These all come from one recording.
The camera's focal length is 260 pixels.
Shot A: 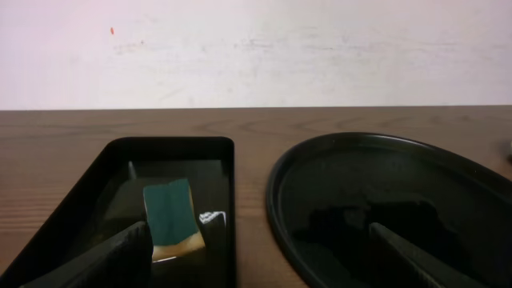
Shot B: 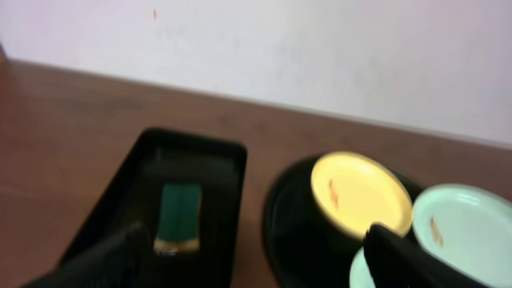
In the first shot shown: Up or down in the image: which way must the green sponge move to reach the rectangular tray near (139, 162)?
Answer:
up
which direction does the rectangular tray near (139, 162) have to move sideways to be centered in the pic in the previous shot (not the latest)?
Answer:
right
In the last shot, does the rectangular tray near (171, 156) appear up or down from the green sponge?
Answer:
up
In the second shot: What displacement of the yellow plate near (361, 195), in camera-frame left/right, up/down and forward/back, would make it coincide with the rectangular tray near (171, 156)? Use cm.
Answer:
34.7 to the left / 7.1 up / 1.0 back
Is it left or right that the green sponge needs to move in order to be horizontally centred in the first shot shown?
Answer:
right
